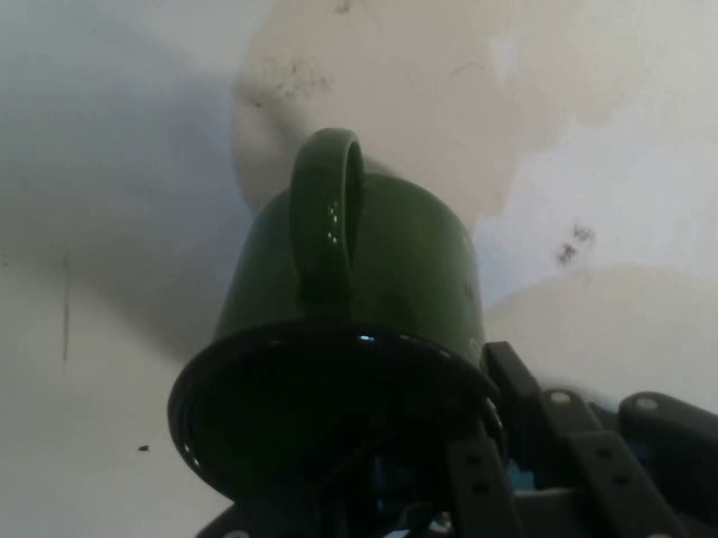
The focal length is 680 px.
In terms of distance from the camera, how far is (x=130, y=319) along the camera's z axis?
0.262 meters

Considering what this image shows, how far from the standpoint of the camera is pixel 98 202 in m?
0.245

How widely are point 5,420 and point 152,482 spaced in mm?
65

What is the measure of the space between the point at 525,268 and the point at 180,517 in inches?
7.22

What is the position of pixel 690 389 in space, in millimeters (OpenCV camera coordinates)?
(129, 47, 266)

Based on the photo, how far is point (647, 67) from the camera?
22.0cm

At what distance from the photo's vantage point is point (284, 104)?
229 millimetres

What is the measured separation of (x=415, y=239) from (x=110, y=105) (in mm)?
127

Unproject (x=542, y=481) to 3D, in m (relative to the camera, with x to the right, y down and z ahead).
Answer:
(0.035, 0.041, 0.130)

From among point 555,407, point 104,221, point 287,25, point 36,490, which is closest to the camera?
point 555,407

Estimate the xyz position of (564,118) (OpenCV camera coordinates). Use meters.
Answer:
(0.068, -0.050, 0.228)

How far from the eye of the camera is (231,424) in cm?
17.5

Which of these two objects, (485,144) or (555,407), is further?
(485,144)

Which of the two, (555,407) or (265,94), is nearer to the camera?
(555,407)

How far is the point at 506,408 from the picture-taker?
150mm

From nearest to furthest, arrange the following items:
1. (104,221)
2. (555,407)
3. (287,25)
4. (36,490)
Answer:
(555,407), (287,25), (104,221), (36,490)

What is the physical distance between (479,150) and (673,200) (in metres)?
0.070

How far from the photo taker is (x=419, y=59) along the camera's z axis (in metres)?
0.222

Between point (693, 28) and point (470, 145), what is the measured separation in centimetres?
7.7

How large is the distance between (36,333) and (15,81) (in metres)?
0.096

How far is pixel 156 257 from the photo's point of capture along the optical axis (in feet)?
0.827

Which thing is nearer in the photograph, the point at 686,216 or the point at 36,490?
the point at 686,216

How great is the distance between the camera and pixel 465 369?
0.141 meters
